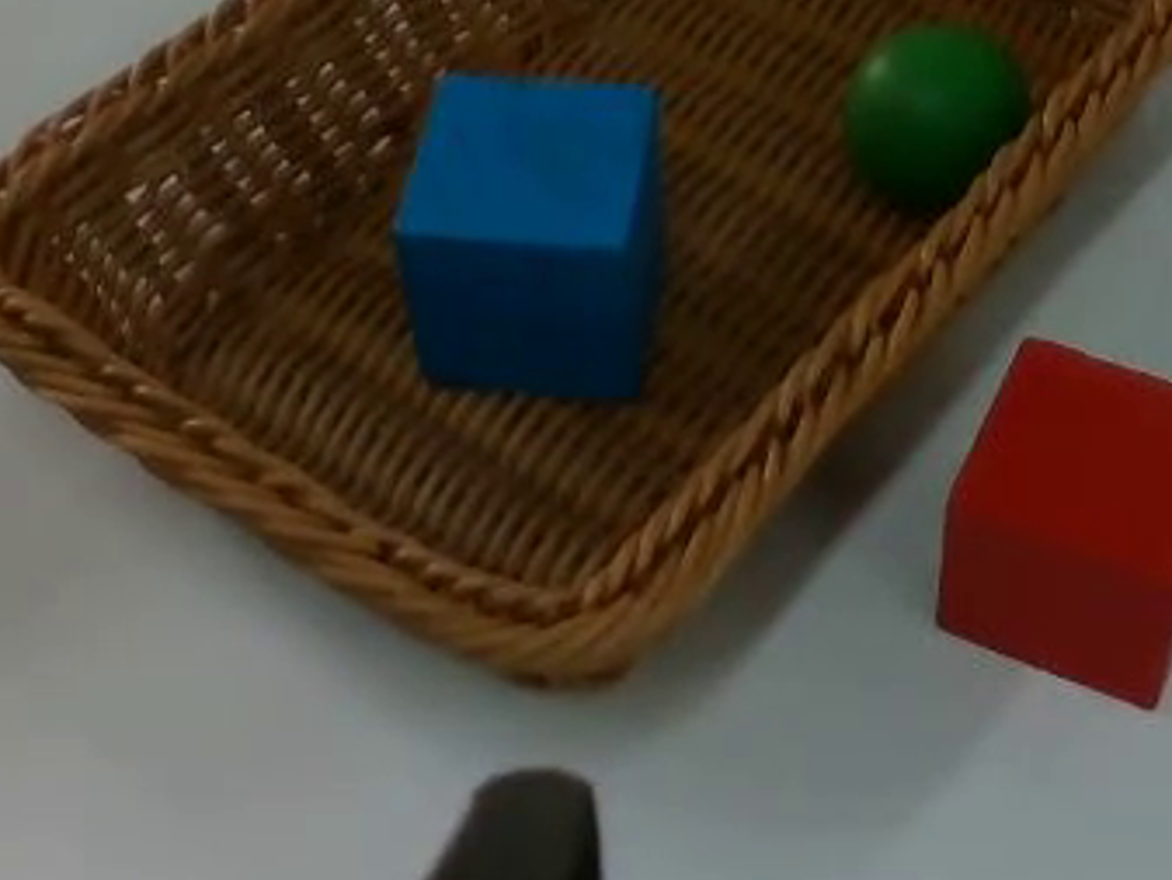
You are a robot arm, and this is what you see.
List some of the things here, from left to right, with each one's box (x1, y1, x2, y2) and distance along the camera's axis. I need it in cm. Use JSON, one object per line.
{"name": "blue cube", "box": [393, 73, 664, 400], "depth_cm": 44.6}
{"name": "green ball", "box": [845, 24, 1029, 216], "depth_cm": 48.8}

